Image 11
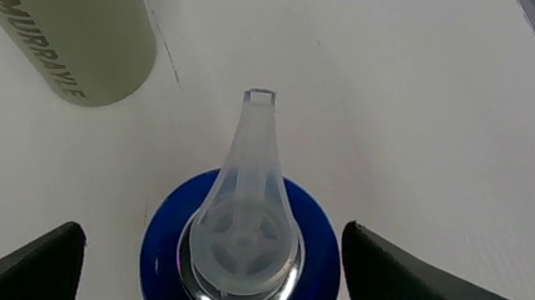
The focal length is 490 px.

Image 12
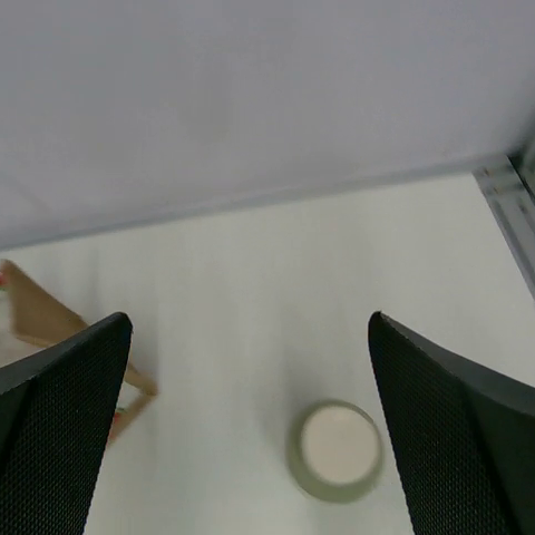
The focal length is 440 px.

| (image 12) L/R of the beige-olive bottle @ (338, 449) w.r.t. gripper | right |
